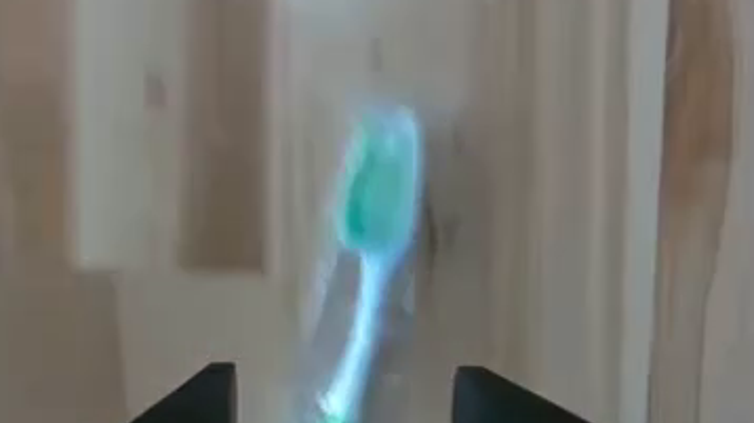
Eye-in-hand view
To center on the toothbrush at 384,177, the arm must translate right.
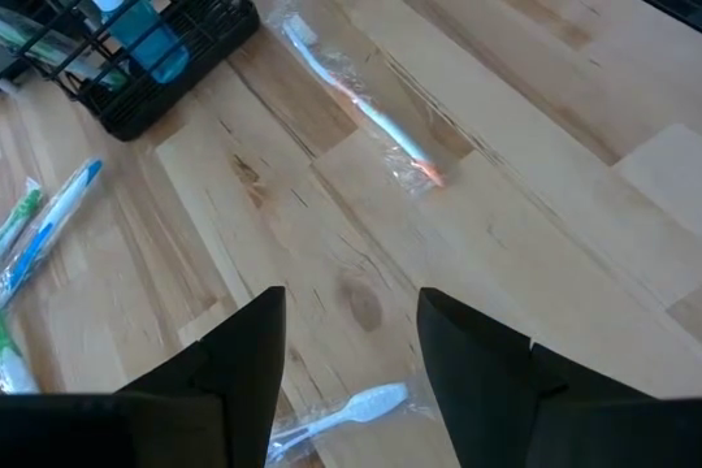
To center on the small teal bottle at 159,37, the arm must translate left.
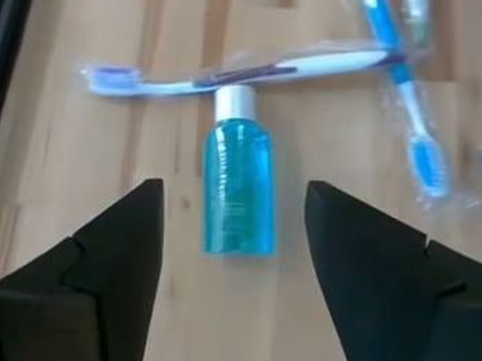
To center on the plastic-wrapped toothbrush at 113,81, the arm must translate left.
